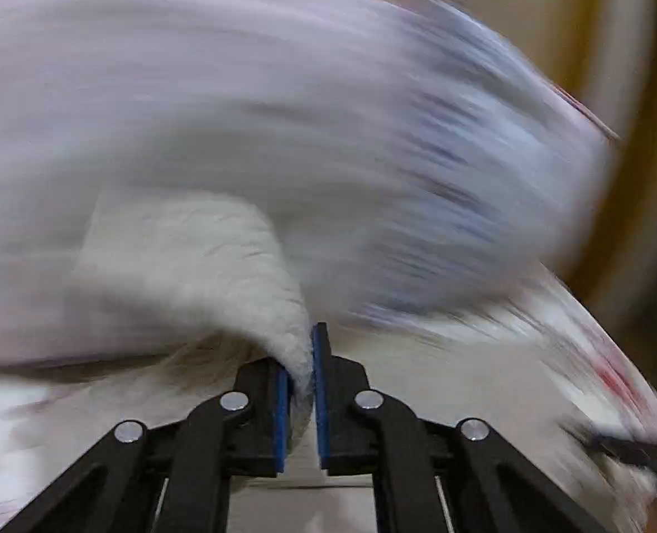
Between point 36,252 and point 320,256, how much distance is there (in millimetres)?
229

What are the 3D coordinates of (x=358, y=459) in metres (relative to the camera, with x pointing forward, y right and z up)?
(0.068, 0.007, -0.044)

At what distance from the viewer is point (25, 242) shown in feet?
0.53

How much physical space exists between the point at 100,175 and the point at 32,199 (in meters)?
0.05

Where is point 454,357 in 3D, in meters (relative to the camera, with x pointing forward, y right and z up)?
(0.373, 0.148, -0.107)

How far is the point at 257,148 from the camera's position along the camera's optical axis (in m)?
0.22

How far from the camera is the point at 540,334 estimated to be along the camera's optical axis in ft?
1.55

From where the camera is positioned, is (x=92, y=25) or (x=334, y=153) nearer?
(x=92, y=25)

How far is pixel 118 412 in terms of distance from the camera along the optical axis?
211 millimetres

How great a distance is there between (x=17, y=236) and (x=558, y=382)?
0.61 meters

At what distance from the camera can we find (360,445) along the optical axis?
0.07 metres

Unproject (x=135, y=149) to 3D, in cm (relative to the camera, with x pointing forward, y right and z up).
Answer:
(18.2, -12.0, 7.3)

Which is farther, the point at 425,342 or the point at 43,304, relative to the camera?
the point at 425,342

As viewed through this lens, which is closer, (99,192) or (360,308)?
(99,192)

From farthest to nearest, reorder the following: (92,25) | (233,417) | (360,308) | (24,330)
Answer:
(360,308) > (24,330) > (92,25) > (233,417)

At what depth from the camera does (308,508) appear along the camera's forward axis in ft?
0.68

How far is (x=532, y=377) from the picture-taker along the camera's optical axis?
1.252 feet

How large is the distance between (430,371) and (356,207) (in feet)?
0.63

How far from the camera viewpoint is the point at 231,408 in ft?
0.25

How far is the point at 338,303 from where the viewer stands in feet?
1.11

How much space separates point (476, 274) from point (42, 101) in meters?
0.48

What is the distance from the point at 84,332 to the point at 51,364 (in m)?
0.06

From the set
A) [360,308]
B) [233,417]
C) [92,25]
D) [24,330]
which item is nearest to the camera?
[233,417]
